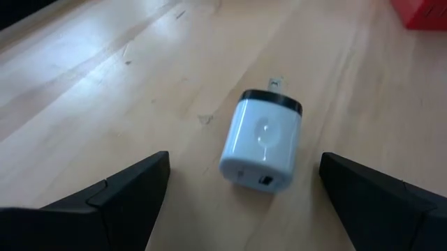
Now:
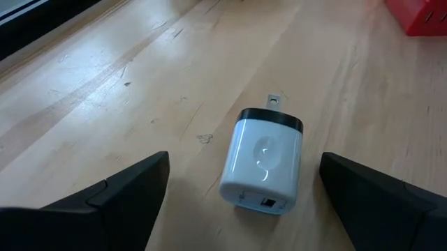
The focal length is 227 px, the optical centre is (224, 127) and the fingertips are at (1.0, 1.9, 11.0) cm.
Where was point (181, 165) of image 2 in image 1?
[181, 144]
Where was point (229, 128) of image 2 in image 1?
[230, 109]
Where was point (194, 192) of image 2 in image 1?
[193, 169]
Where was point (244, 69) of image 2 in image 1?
[245, 54]
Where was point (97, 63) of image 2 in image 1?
[97, 40]
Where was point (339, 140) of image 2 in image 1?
[333, 130]
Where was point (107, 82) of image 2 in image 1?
[108, 60]
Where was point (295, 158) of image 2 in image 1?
[293, 138]
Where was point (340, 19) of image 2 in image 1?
[342, 9]
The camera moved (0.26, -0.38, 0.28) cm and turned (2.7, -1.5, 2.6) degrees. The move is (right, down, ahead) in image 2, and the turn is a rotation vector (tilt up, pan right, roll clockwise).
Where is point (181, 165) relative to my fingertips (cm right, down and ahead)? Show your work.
In image 1: (181, 144)
Lens distortion: small
With the camera's turn undone = (181, 144) rotated by (-2.7, 1.5, -2.6) degrees = (188, 157)
Shift in y = 157 - 165 = -8 px, too small to triangulate
Depth ~ 10.8 cm
Right of the camera = (x - centre x) * depth / focal length = (181 - 224) * 10.8 / 227 = -2.0 cm
Down from the camera = (y - centre y) * depth / focal length = (165 - 127) * 10.8 / 227 = 1.8 cm
From the fingertips = (right, down, depth) - fingertips = (-2.0, 1.8, 10.8) - (1.0, 1.9, 11.0) = (-3.0, -0.1, -0.2) cm
Between the fingers? maybe
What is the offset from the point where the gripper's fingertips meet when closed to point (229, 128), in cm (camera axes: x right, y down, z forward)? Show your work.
In image 1: (230, 109)
Lens distortion: small
With the camera's turn undone = (230, 109) rotated by (-2.7, 1.5, -2.6) degrees = (235, 119)
Shift in y = 119 - 128 = -9 px, too small to triangulate
Depth ~ 11.7 cm
Right of the camera = (x - centre x) * depth / focal length = (229 - 224) * 11.7 / 227 = 0.3 cm
Down from the camera = (y - centre y) * depth / focal length = (128 - 127) * 11.7 / 227 = 0.1 cm
From the fingertips = (right, down, depth) - fingertips = (0.3, 0.1, 11.7) - (1.0, 1.9, 11.0) = (-0.7, -1.8, 0.7) cm
Between the fingers? maybe
